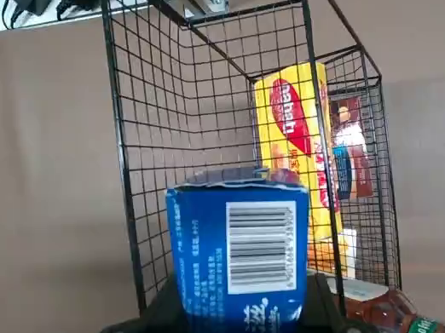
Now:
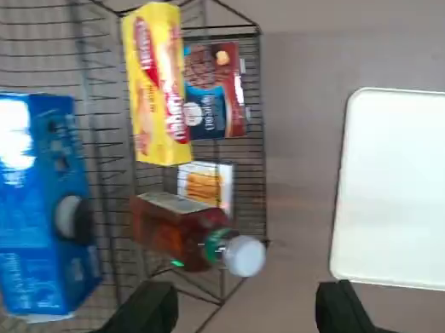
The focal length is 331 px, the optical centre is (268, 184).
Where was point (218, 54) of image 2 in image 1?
[340, 110]
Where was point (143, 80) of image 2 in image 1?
[284, 145]
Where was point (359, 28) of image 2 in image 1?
out of view
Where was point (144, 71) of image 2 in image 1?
[287, 135]
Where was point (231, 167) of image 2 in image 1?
[354, 231]
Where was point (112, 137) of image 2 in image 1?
hidden
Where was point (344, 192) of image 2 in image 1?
out of view
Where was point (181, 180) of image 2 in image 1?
hidden
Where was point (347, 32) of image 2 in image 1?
out of view
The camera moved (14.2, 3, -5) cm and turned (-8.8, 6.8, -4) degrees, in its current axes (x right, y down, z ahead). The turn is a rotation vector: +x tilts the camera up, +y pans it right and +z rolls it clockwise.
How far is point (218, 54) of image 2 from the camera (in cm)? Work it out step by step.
Match in image 1: (340, 110)
Lens distortion: small
Without the rotation = (340, 110) rotated by (8.8, -6.8, 4) degrees = (309, 60)
Shift in x = 309 - 218 = 91 px
Pixels from centre = 309 - 268 = 41 px
Depth = (focal length * move right - pixels from centre * move ahead) / shift = (331 * 14.2 - 41 * (-5)) / 91 = (4700.2 - (-205)) / 91 = 4905.2 / 91 = 53.9 cm
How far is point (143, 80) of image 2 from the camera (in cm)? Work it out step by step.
Match in image 1: (284, 145)
Lens distortion: small
Without the rotation = (284, 145) rotated by (8.8, -6.8, 4) degrees = (249, 92)
Shift in x = 249 - 143 = 106 px
Pixels from centre = 249 - 268 = -19 px
Depth = (focal length * move right - pixels from centre * move ahead) / shift = (331 * 14.2 - (-19) * (-5)) / 106 = (4700.2 - 95) / 106 = 4605.2 / 106 = 43.4 cm
